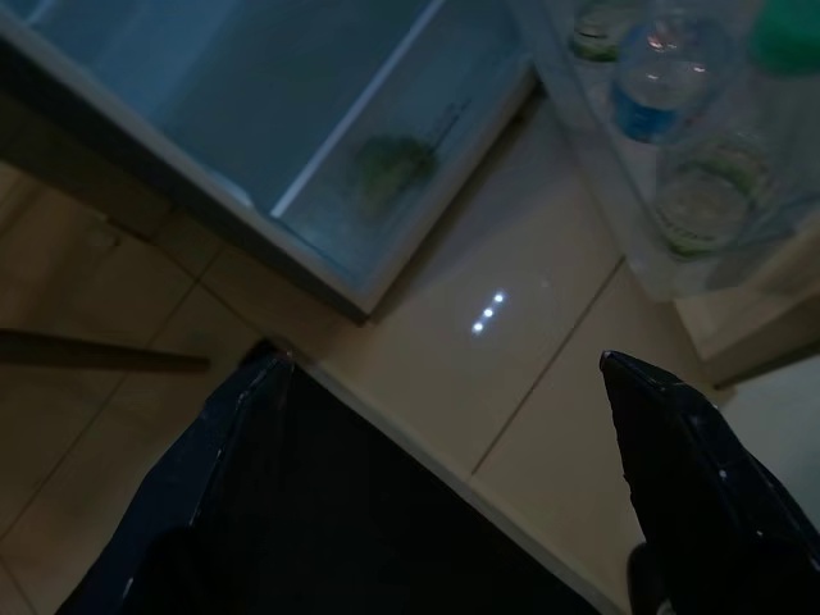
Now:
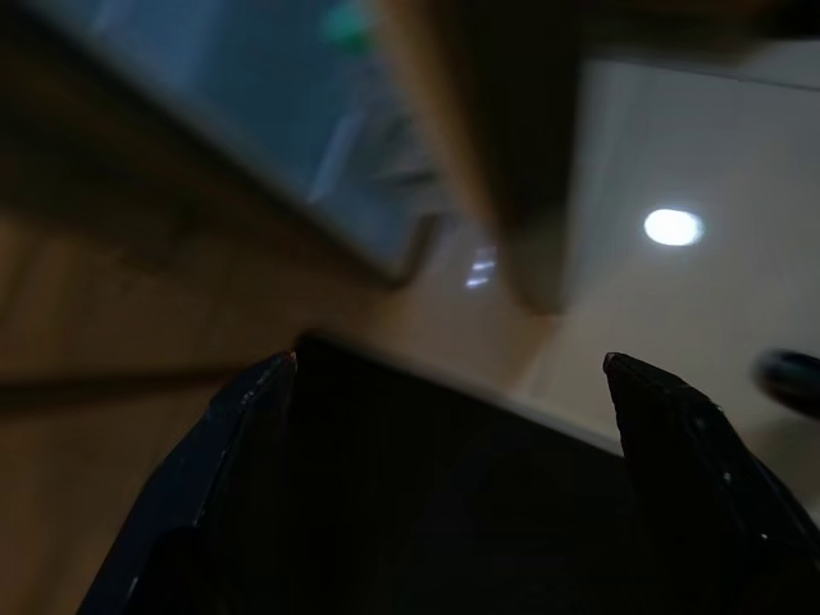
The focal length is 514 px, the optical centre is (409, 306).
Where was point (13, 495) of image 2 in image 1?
out of view
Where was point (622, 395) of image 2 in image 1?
on the gripper
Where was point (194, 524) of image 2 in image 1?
on the gripper
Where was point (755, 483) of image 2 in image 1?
on the gripper
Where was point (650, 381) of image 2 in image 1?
on the gripper
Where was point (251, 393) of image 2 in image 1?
on the gripper
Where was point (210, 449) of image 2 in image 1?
on the gripper
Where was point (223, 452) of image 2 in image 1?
on the gripper
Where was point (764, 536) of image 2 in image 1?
on the gripper
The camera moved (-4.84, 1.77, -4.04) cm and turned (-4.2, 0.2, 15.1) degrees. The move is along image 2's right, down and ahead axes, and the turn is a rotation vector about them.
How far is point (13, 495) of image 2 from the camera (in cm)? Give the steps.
In image 1: out of view, so can't triangulate
Depth by eye ≈ 94.3 cm
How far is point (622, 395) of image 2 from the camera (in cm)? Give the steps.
In image 1: it moves with the camera, so can't triangulate
Depth by eye ≈ 10.4 cm
